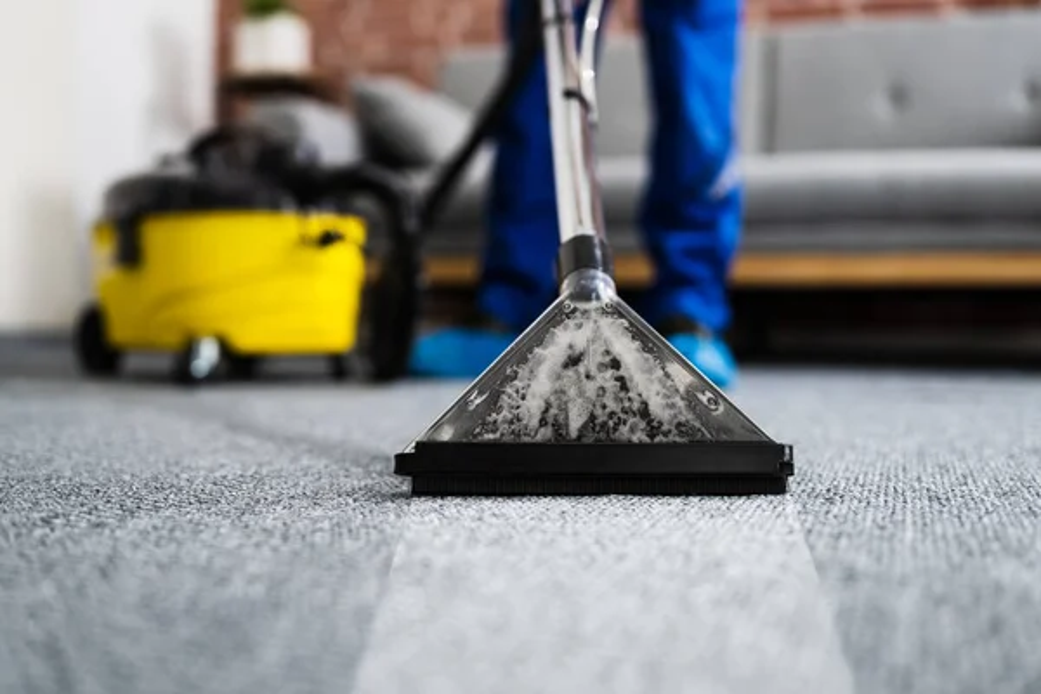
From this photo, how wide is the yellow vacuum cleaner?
0.38 m
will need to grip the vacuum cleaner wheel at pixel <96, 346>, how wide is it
0.04 m
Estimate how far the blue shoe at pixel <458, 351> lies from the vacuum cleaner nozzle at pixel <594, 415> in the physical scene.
0.82 m
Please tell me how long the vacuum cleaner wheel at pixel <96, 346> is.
0.09 m
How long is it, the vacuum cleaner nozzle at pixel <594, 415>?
0.28 m
